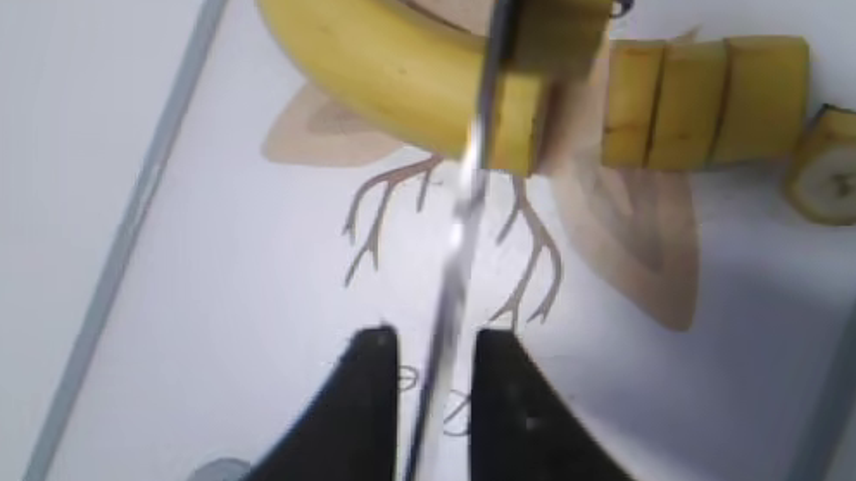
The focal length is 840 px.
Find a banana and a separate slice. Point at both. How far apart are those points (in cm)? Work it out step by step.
Banana: at (851, 174), depth ≈ 20.9 cm
Separate slice: at (694, 68), depth ≈ 20.3 cm
Difference across the image ≈ 4.8 cm
Depth difference = 20.9 - 20.3 = 0.6 cm
Distance = sqrt(difference across the image^2 + depth difference^2) = sqrt(4.8^2 + 0.6^2) = 4.8 cm
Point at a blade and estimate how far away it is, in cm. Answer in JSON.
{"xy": [468, 206], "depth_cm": 25.1}
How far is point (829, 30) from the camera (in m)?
0.225
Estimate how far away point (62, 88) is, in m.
0.297
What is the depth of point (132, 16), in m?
0.291
